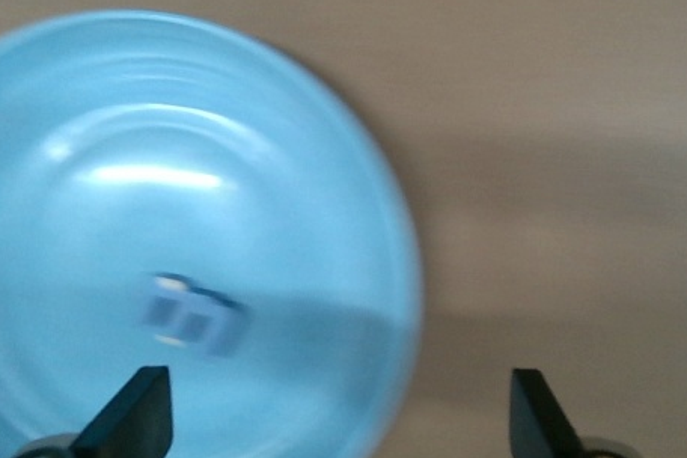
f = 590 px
From the hand camera's perspective, the blue plate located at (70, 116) is offset from the gripper centerline by 3.2 in up.
For the tool tip to get to the small blue letter, move it 2.4 in left, 0.3 in up and 2.3 in forward.
Laterally, the blue plate lies away from the gripper tips by 4.2 in left.
Only counting the approach direction, the blue plate is forward of the fingertip plane by 2.5 in.
